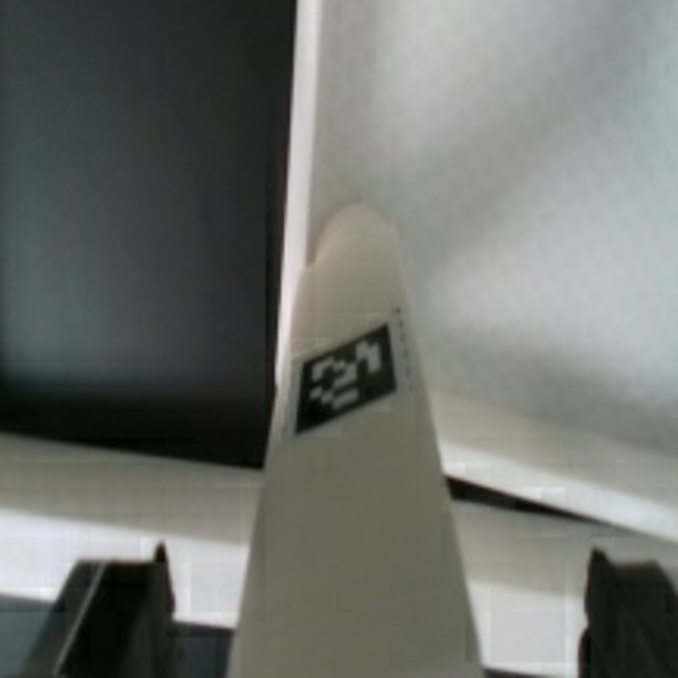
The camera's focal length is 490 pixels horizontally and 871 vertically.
### Would the point at x=454, y=257 be more than 7.9 cm from the camera in this shot?
1) Yes
2) No
1

### How far does the camera sit from the point at x=488, y=114?
1) 7.8 cm
2) 25.0 cm
3) 16.9 cm
4) 11.5 cm
3

### depth from camera for the point at x=635, y=229
1) 7.2 cm
2) 11.3 cm
3) 4.6 cm
4) 17.6 cm
4

